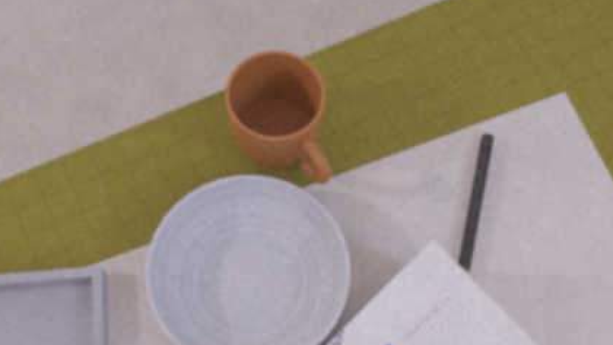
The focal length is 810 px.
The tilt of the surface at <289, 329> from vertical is 59 deg.
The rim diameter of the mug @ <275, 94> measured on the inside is 69 mm.
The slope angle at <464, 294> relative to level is 25 deg.
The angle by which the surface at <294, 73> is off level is 87 deg.
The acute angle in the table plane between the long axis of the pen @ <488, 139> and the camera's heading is 10 deg.
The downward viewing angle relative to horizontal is 68 deg.
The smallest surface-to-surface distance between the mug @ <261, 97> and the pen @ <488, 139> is 116 mm.
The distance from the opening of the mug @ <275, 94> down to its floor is 64 mm.
